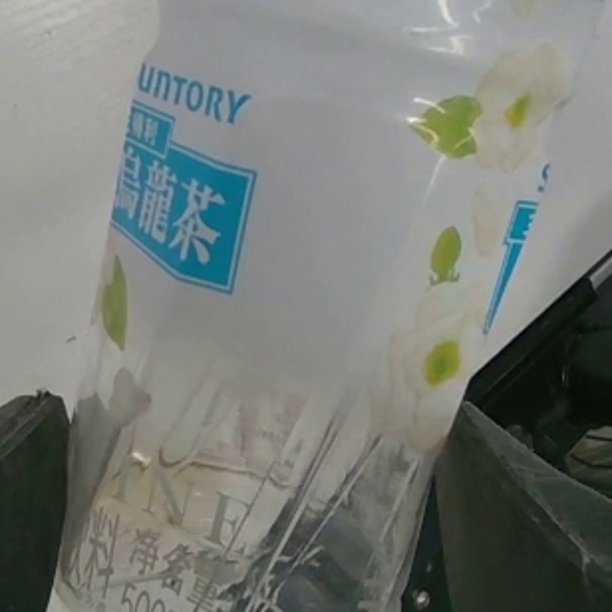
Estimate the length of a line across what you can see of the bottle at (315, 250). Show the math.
Actual span ≈ 5.4 cm
Edges: (117, 187), (496, 308)
Apparent span = √((496 - 117)² + (308 - 187)²) = 398 px
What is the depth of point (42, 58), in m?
0.349
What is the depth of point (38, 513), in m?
0.129
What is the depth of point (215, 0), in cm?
10.4
